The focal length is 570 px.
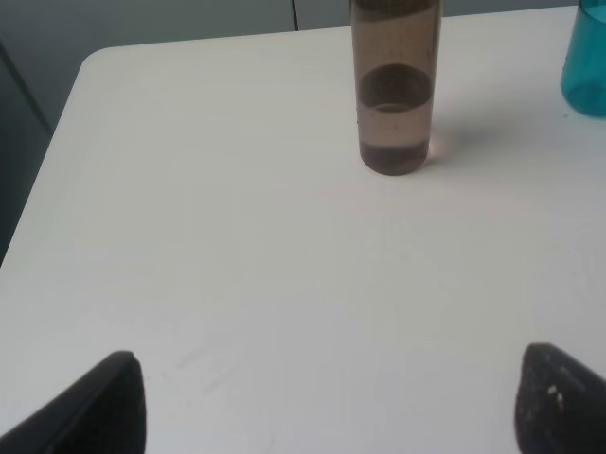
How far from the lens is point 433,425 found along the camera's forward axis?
35.7cm

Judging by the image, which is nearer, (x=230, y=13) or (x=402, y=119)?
(x=402, y=119)

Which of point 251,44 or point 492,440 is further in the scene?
point 251,44

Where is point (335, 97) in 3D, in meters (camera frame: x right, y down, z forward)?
(0.034, -0.126, 0.576)

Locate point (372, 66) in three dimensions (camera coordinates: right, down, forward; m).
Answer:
(0.052, -0.116, 0.426)

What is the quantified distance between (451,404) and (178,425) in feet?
0.57

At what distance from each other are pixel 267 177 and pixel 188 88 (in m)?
0.16

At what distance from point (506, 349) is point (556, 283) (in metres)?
0.07

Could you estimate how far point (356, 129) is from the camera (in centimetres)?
54.4

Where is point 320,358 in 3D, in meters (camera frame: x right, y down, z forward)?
(0.013, 0.092, 0.393)

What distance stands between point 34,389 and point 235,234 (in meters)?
0.18

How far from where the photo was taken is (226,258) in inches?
17.97

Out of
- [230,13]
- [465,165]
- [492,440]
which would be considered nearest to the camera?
[492,440]

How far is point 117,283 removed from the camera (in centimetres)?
45.1

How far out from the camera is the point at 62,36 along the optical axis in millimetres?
781

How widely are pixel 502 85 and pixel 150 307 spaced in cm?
38.8

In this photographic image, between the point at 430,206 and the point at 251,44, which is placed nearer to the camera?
the point at 430,206

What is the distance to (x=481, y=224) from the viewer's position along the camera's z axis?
0.46 metres

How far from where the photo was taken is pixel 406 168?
0.50 metres

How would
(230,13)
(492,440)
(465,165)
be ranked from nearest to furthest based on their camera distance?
(492,440)
(465,165)
(230,13)

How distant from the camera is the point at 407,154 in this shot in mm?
485

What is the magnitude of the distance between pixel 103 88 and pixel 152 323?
309mm

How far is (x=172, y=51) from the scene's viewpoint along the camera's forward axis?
2.141 ft
